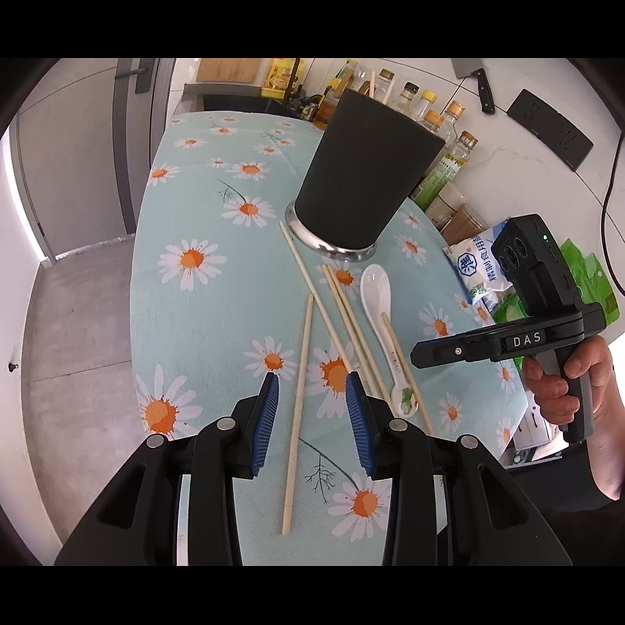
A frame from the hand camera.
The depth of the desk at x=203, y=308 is 7 inches.
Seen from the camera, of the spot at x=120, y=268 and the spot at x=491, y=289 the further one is the spot at x=120, y=268.
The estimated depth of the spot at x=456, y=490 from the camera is 2 inches.
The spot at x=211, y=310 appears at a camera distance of 7 inches.
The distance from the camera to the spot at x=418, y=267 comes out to 12 inches.
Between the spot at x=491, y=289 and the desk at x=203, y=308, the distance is 16 inches.
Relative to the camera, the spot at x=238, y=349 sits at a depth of 7 inches.
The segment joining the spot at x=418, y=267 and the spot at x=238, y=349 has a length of 10 inches.
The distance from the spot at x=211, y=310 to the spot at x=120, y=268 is 52 inches.
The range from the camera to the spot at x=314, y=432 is 6 inches.
